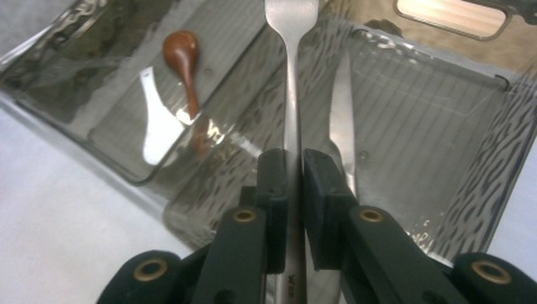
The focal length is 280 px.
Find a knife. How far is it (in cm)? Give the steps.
Position in the image: (342, 113)
Endpoints: (329, 123), (352, 122)
Size in pixels = sqrt((352 - 329)**2 + (123 - 122)**2) = 23 px
Actual size ~ 2.0 cm
Depth = focal length * actual size / size in pixels = 280 * 2.0 / 23 = 24.3 cm
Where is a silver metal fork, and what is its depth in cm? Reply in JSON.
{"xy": [291, 14], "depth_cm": 15.5}
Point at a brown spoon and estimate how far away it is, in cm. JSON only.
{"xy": [181, 47], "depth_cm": 29.5}
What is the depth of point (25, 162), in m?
0.29
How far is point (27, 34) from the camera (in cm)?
35.6
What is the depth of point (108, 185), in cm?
26.4
